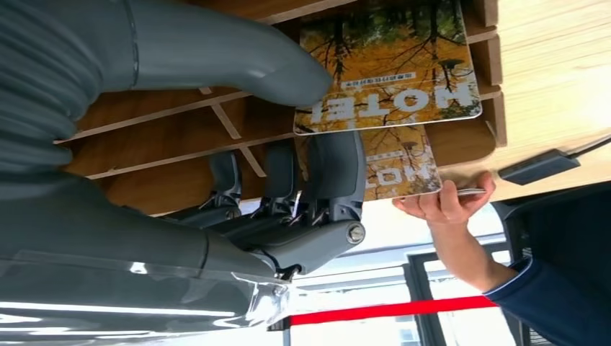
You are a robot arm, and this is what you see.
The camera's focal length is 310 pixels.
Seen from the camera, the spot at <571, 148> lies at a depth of 17 inches.
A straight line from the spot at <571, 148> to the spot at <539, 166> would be 2 inches long.
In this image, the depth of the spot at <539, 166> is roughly 17 inches.
